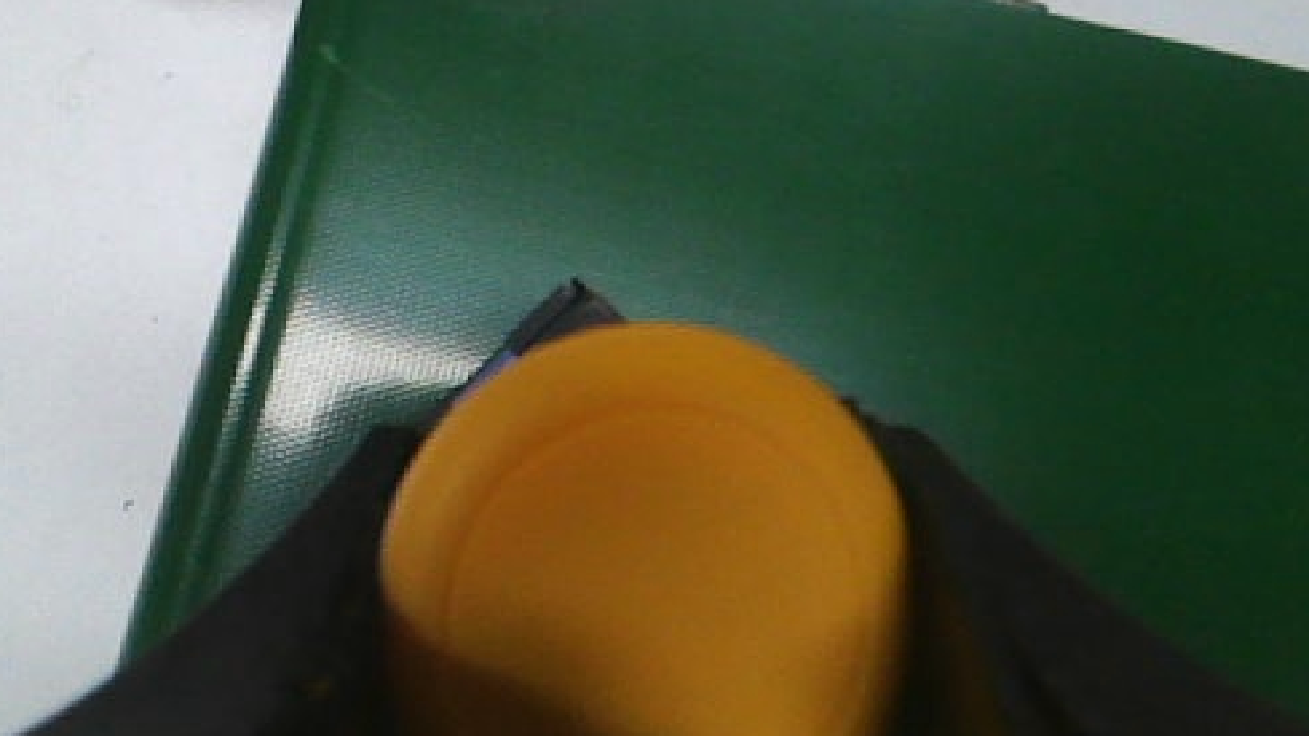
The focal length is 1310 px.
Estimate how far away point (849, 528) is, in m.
0.10
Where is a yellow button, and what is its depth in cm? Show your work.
Pixel: (649, 539)
Opposite edges: (389, 610), (906, 610)
Size in pixels = 906 − 389 = 517 px
Physical size ≈ 3.9 cm
Depth = focal length × physical size / size in pixels = 1310 × 3.9 / 517 = 9.9 cm
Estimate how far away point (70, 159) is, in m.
0.25
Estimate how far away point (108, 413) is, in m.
0.25
